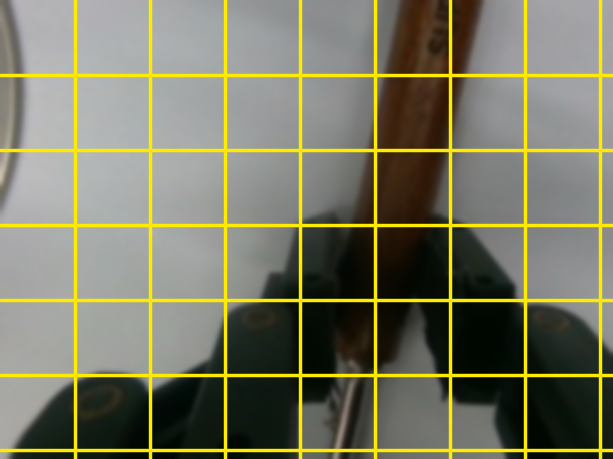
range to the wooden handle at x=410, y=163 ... 87 mm
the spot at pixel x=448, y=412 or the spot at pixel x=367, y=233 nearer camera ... The spot at pixel x=367, y=233
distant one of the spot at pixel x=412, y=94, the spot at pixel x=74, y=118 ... The spot at pixel x=74, y=118
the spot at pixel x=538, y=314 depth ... 68 mm
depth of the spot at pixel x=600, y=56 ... 106 mm
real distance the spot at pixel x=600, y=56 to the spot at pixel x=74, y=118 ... 135 mm
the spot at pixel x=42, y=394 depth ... 123 mm
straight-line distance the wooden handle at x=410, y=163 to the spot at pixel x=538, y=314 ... 37 mm
